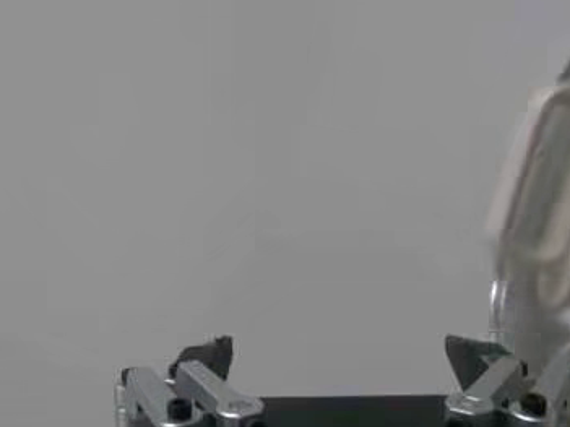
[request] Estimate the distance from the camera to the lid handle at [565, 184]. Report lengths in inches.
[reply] 15
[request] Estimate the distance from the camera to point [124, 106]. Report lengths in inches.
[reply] 23
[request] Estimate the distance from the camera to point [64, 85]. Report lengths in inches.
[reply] 23
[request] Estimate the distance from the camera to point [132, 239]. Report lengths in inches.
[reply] 23
